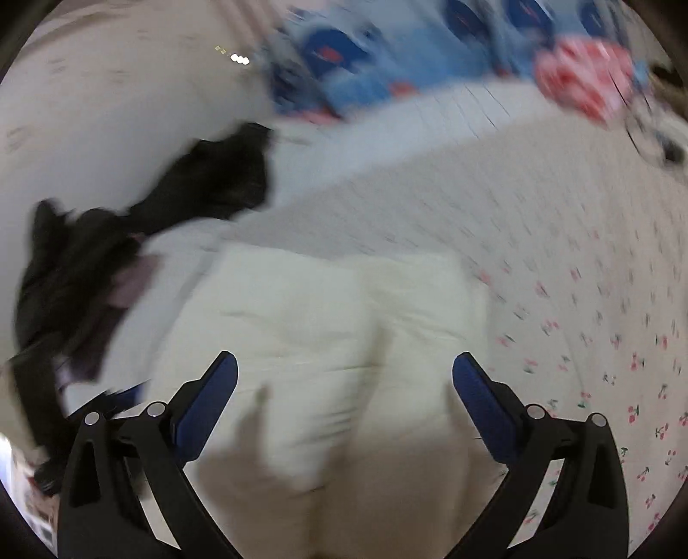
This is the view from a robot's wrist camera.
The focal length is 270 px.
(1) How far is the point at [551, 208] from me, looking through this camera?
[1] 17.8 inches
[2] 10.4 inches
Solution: 2
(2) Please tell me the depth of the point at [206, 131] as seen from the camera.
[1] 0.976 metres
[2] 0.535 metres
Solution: 1
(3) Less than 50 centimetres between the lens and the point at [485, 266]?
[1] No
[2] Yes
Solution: 2
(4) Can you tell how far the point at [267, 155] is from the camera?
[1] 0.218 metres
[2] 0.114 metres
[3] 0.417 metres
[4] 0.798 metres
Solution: 4
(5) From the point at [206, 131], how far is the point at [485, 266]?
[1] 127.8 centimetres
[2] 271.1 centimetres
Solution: 1
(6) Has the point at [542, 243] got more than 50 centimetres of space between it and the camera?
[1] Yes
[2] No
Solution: 2
